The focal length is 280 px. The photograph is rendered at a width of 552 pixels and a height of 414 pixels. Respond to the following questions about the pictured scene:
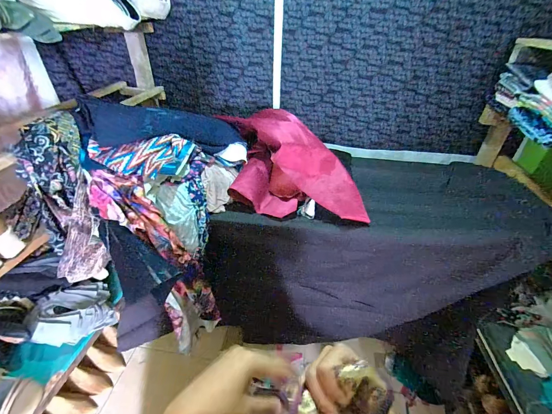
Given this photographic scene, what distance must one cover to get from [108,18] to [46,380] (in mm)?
921

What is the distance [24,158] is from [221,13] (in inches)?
30.61

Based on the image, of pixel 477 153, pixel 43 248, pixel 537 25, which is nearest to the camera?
pixel 43 248

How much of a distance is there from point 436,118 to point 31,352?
1.567 m

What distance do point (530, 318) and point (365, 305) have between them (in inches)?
18.36

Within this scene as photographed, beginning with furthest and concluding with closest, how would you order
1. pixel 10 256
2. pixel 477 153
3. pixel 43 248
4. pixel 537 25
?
pixel 477 153 > pixel 537 25 > pixel 43 248 > pixel 10 256

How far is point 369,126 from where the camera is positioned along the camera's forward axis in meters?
1.207

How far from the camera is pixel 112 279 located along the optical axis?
86.0cm

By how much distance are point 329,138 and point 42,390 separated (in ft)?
4.073

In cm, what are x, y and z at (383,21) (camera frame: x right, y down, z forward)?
(38.3, -66.0, 99.9)

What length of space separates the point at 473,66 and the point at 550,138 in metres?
0.452

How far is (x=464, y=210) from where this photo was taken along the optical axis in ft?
3.266

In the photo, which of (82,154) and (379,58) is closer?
(82,154)

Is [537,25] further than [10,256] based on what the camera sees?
Yes

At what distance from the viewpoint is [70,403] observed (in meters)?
0.892

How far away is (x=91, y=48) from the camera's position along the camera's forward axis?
114.9cm

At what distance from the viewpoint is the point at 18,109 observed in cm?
105.0

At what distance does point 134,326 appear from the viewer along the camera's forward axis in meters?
0.935

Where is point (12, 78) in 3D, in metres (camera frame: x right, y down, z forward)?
(-0.952, -0.466, 1.014)

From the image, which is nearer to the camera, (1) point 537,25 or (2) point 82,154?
(2) point 82,154

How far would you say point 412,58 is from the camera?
1055mm

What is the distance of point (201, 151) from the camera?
2.612 feet

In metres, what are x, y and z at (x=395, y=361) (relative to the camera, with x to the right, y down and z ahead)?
(0.552, 0.716, 1.300)
